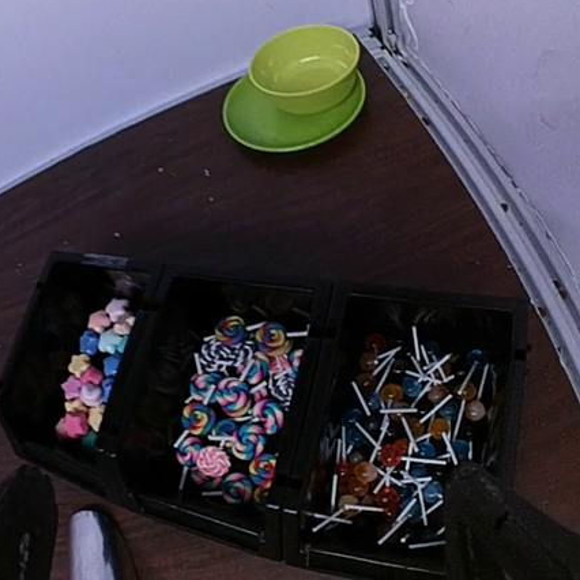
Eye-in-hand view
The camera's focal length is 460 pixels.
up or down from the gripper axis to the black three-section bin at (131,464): Down.
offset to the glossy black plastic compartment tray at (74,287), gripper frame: Left 14.7 cm, down 9.8 cm, forward 27.8 cm.
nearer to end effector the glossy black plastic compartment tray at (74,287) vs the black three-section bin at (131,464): The black three-section bin.
